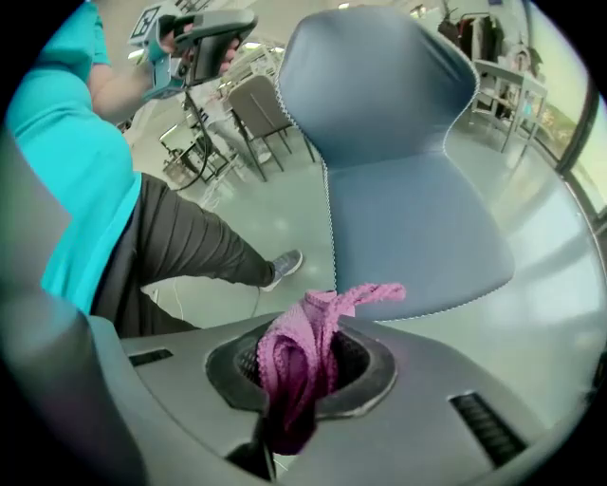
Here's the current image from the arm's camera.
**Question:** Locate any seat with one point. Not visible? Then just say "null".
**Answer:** 417,237

